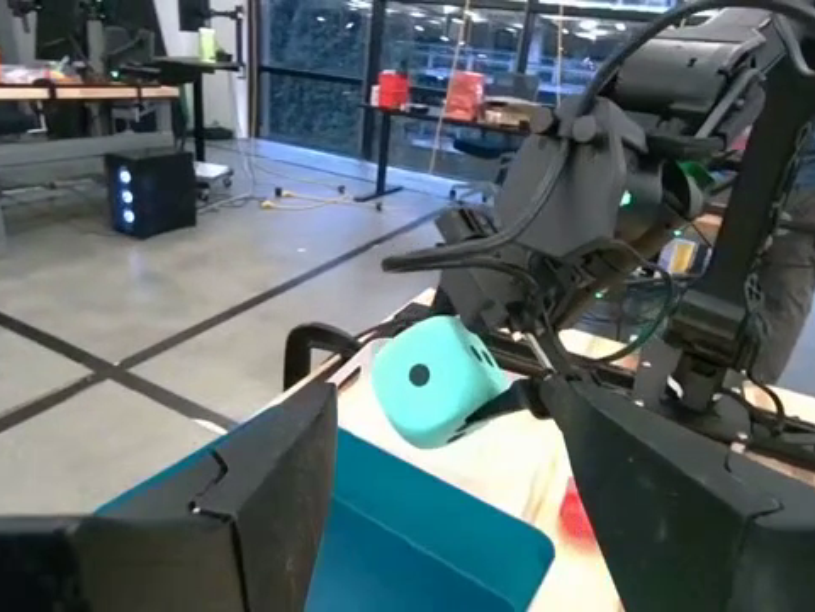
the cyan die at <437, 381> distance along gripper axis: 10 inches
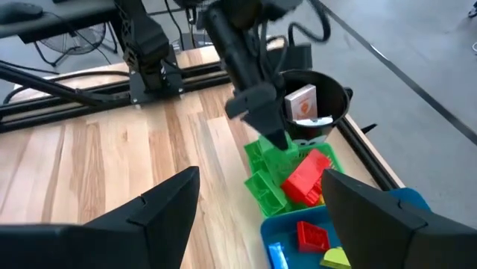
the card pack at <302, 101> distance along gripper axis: 15 inches
